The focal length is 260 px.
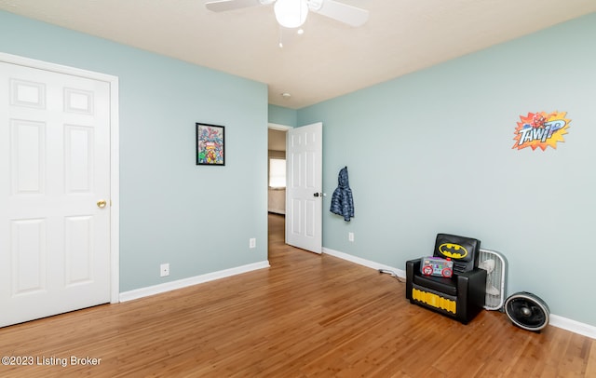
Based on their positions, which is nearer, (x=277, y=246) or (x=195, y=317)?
(x=195, y=317)

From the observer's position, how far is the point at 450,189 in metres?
2.86

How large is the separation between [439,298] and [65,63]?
3879 millimetres

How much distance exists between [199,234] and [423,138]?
283cm

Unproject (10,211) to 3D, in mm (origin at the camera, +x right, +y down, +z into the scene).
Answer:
(-2324, 185, 2129)

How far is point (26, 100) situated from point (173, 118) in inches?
43.8

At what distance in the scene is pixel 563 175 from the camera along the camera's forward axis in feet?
7.07

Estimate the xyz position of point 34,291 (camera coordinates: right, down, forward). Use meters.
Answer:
(-2.22, 0.87, 2.22)

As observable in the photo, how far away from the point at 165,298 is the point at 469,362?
2.64 m

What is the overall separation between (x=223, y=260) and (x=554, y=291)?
10.6ft

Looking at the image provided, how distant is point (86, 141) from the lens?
2400mm

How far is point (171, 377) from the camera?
1.59 m

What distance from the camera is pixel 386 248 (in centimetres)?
347

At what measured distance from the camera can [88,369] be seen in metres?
1.66

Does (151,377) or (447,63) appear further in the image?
(447,63)

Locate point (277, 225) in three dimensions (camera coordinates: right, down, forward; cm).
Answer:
(-51, 94, 671)

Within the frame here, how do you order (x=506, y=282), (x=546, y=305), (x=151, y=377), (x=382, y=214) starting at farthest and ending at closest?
(x=382, y=214) → (x=506, y=282) → (x=546, y=305) → (x=151, y=377)

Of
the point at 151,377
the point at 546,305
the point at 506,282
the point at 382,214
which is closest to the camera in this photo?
the point at 151,377

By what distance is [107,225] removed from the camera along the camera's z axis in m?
2.51

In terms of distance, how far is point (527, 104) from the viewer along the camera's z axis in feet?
7.64

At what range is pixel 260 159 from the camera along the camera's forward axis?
3.51 metres

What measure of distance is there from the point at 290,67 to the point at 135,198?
217 cm

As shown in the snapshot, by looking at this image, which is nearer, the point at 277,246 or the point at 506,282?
the point at 506,282
